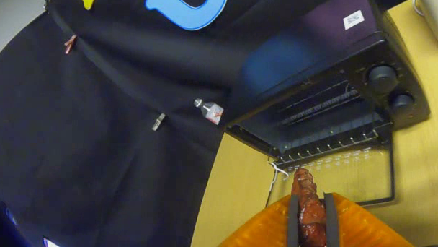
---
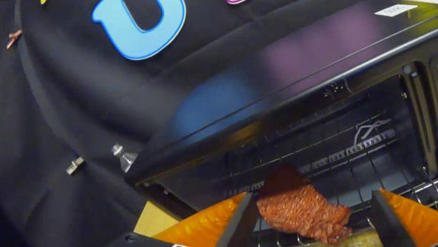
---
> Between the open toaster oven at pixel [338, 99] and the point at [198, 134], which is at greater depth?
The point at [198, 134]
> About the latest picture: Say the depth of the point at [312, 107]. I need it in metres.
0.114 metres
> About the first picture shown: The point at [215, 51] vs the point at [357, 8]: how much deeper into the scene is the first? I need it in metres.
0.659 metres
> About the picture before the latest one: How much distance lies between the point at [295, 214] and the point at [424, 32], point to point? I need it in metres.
0.506 metres
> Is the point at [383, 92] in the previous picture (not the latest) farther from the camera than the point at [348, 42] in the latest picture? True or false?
True
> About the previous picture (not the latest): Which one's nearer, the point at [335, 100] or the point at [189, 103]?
The point at [335, 100]
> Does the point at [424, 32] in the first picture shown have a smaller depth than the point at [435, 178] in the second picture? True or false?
False
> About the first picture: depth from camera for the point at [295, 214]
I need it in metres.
0.109 metres
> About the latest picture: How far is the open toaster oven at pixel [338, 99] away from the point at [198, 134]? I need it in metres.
0.096 metres
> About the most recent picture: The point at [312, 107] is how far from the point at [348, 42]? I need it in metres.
0.072 metres
